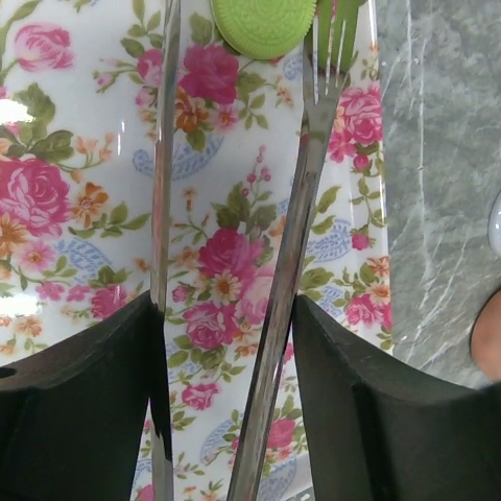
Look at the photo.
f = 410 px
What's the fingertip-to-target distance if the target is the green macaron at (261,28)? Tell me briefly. It's 11.2 cm.
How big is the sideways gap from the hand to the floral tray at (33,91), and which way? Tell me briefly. Around 7.1 cm left.
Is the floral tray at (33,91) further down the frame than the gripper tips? No.
